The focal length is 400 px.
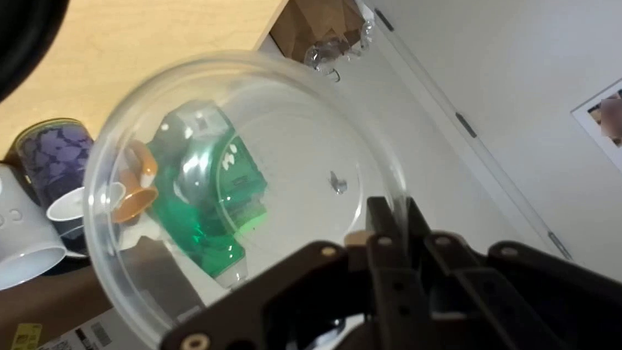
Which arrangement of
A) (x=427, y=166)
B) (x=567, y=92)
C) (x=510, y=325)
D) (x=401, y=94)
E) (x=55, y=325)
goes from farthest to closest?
1. (x=401, y=94)
2. (x=427, y=166)
3. (x=567, y=92)
4. (x=55, y=325)
5. (x=510, y=325)

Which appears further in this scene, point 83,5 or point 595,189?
point 595,189

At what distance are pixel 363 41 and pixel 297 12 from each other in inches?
11.48

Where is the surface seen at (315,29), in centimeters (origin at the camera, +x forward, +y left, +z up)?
(149.2, -1.8, 53.4)

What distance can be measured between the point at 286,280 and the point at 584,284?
77 millimetres

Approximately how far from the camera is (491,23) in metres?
1.829

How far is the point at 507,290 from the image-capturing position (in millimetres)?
96

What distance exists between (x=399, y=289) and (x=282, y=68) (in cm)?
11.0

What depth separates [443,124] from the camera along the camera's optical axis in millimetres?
2167

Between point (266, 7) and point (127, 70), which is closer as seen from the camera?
point (127, 70)

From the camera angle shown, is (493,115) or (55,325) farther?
(493,115)

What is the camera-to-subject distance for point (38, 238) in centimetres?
44.1

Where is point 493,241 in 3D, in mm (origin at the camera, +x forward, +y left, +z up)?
(1943, -880, -321)

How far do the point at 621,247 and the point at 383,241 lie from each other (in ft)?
7.053

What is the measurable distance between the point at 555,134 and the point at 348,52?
99.4 centimetres

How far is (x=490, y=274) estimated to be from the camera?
10.2 centimetres

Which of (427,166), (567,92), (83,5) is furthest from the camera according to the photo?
(427,166)

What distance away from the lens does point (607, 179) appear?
1708 millimetres

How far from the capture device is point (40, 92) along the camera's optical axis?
417mm

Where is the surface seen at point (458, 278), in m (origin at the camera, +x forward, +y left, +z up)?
(0.101, -0.037, -0.026)

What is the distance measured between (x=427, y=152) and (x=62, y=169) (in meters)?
1.803

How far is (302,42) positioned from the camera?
154.0 cm

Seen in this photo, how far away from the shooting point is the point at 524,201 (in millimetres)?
2011
